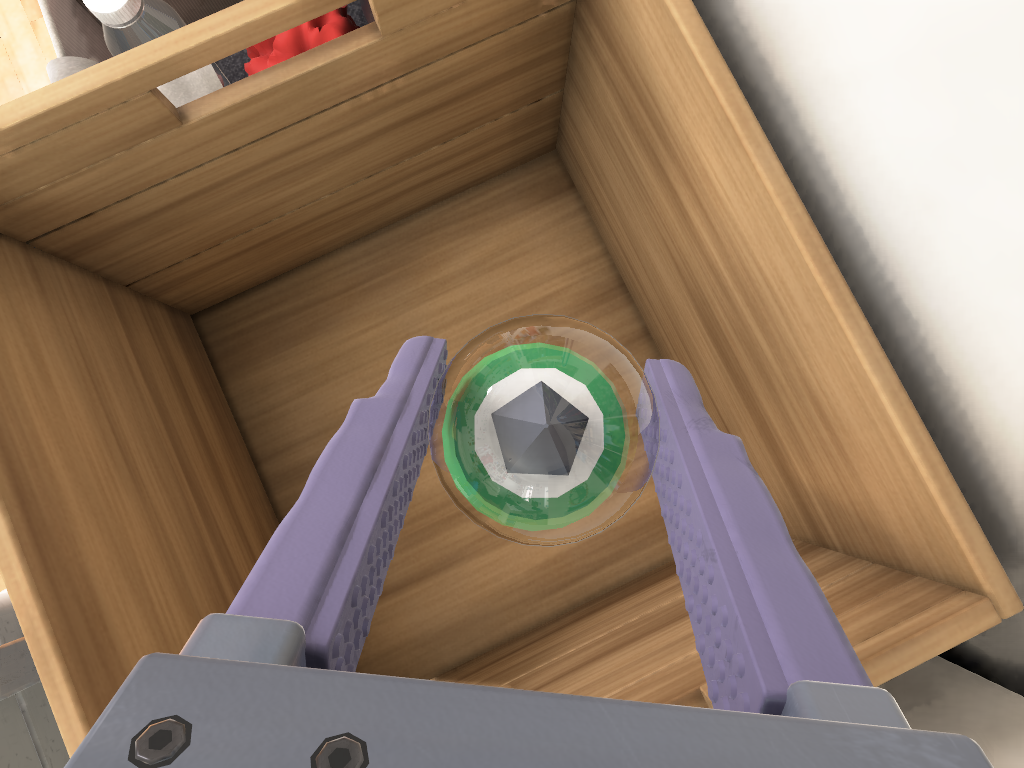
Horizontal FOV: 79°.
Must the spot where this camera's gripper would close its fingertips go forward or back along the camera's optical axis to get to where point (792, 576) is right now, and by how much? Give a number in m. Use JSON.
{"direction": "back", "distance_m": 0.076}

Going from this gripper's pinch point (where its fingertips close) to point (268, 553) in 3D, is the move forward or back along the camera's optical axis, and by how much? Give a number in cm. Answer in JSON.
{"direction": "back", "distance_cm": 8.0}

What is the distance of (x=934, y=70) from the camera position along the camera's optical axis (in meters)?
0.184

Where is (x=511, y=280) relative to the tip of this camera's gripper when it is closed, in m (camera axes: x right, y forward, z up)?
(-0.009, 0.313, 0.078)

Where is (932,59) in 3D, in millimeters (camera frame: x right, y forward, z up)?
(123, 183, 95)

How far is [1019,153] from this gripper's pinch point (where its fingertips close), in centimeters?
14.4

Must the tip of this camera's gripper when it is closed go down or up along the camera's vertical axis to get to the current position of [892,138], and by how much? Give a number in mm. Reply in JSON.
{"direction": "up", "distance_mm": 80}

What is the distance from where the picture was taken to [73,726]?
0.220 metres

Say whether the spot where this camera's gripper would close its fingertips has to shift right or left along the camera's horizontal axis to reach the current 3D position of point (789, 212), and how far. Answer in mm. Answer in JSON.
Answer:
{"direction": "right", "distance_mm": 98}

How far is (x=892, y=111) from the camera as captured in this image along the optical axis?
20.5 centimetres

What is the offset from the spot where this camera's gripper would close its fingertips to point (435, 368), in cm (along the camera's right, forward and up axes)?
(-2.6, -2.0, 0.2)

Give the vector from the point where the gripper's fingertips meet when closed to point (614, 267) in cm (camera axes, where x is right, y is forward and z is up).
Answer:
(7.1, 31.4, 8.8)

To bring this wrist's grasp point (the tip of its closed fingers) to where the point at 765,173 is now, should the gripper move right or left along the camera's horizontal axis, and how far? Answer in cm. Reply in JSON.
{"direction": "right", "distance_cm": 9.0}

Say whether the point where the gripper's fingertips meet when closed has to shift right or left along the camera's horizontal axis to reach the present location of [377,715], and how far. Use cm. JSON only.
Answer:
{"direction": "left", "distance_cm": 2.1}

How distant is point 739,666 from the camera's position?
0.081 m

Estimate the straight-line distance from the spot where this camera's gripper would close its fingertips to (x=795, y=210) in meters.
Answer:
0.140

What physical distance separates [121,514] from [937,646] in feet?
1.123

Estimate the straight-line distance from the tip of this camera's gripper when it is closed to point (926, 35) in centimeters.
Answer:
15.0

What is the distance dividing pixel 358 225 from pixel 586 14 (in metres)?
0.217

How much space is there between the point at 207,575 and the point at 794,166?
0.352 metres
